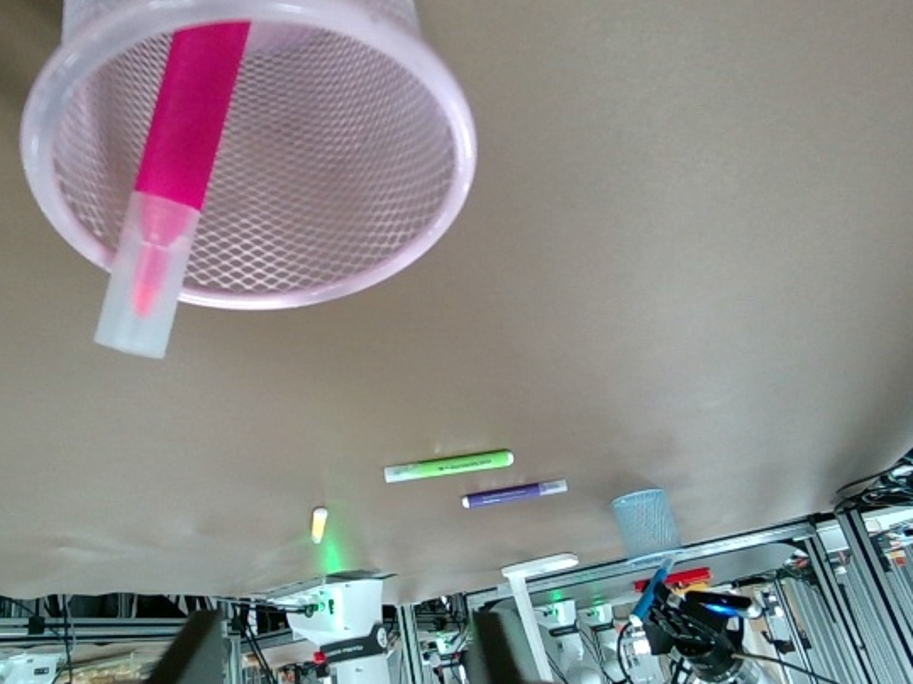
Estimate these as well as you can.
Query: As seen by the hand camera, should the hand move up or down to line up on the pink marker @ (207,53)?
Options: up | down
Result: up
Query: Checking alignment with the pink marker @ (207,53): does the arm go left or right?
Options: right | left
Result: left
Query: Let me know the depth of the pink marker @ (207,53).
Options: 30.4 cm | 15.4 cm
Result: 15.4 cm
